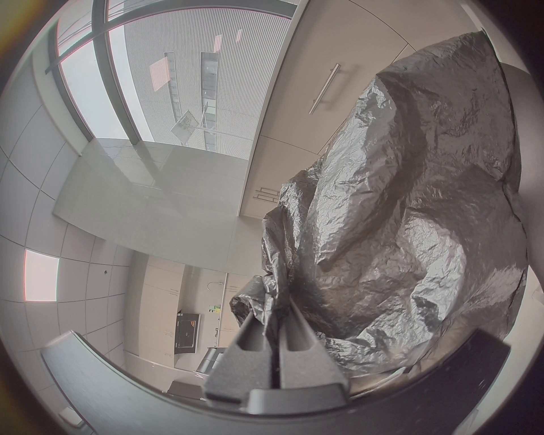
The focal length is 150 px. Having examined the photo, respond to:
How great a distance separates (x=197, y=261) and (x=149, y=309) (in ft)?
6.606

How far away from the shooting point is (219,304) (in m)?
2.258

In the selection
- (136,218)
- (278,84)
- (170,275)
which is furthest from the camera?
(170,275)

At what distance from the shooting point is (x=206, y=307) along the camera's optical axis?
2195mm

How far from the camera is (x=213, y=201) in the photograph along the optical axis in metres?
1.125

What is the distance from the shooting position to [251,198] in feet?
2.931

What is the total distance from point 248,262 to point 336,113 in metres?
1.023

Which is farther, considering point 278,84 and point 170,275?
point 170,275

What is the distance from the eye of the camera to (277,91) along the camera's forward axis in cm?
30.9

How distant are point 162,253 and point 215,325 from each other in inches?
80.34

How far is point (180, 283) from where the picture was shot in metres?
2.059

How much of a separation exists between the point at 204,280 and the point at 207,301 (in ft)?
1.240

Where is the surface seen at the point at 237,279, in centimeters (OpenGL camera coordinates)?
(-56.7, -99.5, -227.4)

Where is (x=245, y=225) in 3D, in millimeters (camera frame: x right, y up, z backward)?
(-216, -57, -1157)

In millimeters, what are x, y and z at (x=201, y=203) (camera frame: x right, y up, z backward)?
(-555, 117, -1085)

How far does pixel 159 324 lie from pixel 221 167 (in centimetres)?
258.8

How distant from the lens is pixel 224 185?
1.206 m

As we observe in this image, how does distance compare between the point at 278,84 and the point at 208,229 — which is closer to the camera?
the point at 278,84

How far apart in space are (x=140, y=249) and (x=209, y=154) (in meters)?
0.991

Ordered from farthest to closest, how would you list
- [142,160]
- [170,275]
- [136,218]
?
1. [170,275]
2. [142,160]
3. [136,218]

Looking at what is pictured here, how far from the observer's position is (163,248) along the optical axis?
0.874 metres

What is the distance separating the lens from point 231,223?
3.679 ft

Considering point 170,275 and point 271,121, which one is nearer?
point 271,121
